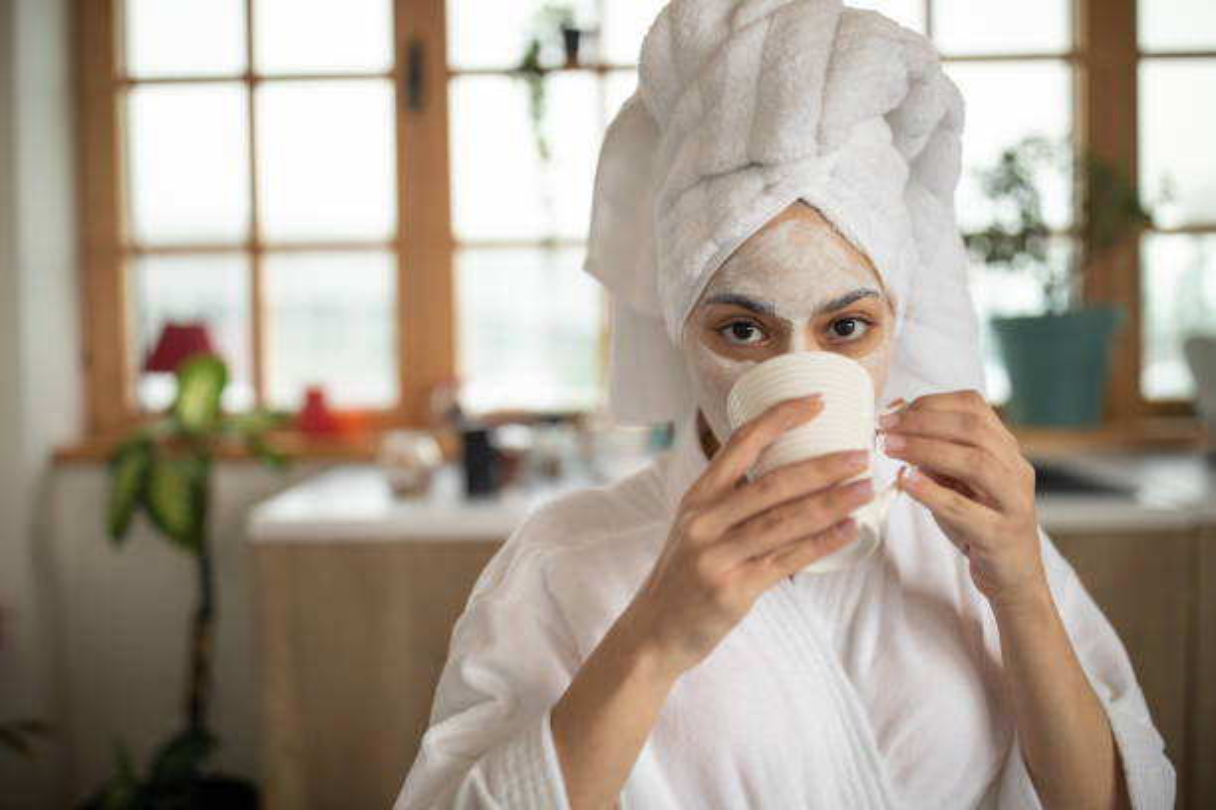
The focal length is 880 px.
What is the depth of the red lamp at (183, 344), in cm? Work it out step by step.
Endpoints: (142, 369), (210, 332)
Actual span ~ 19.1 cm
Apparent span = sqrt((210 - 142)**2 + (369 - 332)**2) = 77 px
Distance = focal length * actual span / apparent span = 880 * 19.1 / 77 = 218.3 cm
